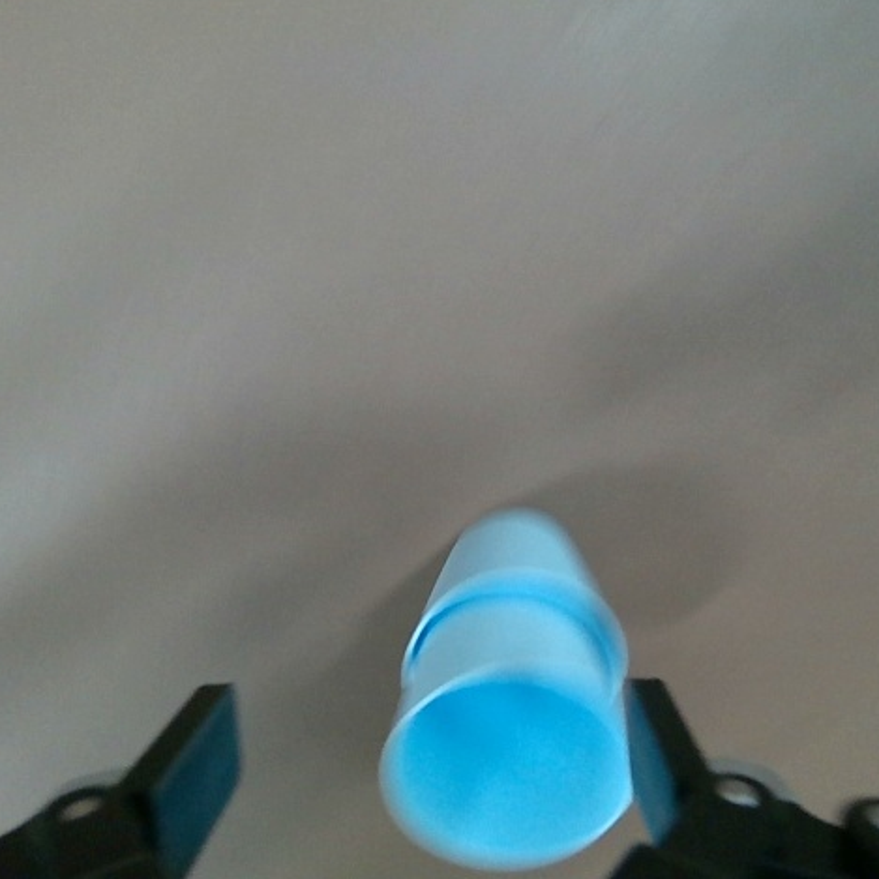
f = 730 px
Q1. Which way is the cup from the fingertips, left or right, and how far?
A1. 0.6 cm to the right

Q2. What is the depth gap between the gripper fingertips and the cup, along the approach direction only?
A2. about 3.4 cm

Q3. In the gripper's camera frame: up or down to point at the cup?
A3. down

